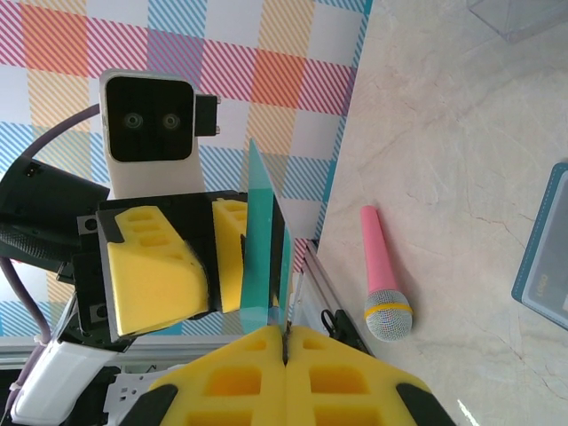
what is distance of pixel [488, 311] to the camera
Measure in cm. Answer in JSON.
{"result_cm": 28.9}

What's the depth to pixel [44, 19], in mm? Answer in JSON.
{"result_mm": 509}

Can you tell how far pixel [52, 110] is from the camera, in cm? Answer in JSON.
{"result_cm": 55.5}

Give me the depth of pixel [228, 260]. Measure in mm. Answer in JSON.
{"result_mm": 164}

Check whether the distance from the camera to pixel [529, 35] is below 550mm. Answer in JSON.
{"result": true}

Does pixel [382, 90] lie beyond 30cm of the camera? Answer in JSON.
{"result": true}

